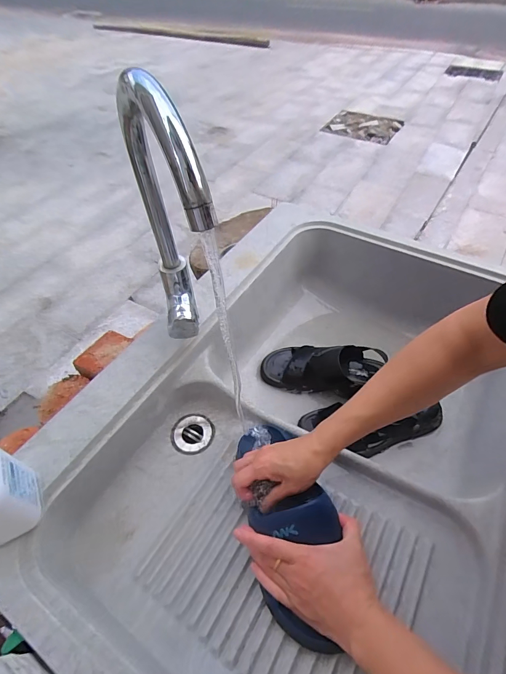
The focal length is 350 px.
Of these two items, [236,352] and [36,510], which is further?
[236,352]

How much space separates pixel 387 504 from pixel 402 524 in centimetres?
2.6

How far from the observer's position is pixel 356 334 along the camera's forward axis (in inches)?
30.87

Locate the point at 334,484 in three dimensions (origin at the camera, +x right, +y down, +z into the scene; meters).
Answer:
(0.106, 0.192, 0.459)

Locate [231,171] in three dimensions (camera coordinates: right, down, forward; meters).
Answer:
(-0.135, -1.058, 2.251)

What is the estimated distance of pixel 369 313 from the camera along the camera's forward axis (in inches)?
30.73

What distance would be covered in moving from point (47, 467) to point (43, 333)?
4.113ft

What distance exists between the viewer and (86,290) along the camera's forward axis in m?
1.639

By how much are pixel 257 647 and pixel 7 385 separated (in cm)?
131.4

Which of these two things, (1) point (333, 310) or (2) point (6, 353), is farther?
(2) point (6, 353)

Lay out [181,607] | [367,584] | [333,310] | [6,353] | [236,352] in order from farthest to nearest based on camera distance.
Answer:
[6,353], [333,310], [236,352], [181,607], [367,584]

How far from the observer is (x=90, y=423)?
1.506 feet

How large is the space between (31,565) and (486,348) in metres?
0.508

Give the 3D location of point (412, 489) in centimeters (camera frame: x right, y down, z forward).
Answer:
(19.7, 18.8, 43.6)

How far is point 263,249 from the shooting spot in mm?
678

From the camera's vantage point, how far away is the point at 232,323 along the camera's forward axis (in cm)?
62.7

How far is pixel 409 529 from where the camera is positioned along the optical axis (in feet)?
1.355

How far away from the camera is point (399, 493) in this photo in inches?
17.26

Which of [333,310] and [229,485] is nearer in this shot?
[229,485]

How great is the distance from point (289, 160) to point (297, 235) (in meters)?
1.952

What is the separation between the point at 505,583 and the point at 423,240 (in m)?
1.804

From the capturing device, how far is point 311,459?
39.9 centimetres

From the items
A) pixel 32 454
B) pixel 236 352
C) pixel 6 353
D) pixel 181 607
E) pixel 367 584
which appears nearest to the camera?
pixel 367 584
